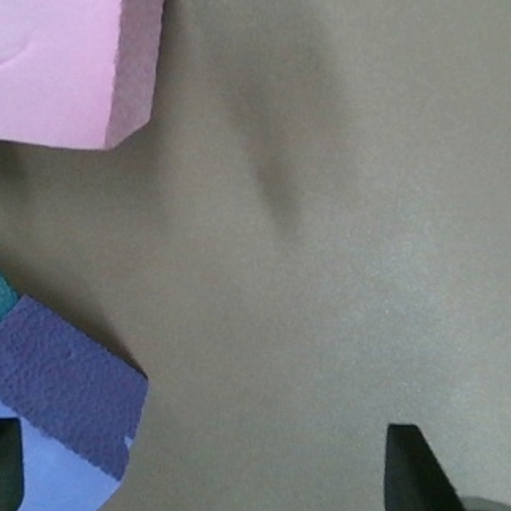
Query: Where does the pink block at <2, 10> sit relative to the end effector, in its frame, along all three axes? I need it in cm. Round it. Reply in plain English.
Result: 5 cm left, 11 cm up and 1 cm back, gripper frame.
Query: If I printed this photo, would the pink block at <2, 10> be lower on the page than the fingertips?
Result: No.
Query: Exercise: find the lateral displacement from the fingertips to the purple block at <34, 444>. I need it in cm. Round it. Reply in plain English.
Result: 5 cm left to line up with the purple block at <34, 444>.
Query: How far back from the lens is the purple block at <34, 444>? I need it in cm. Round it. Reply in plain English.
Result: Estimated at 18 cm.
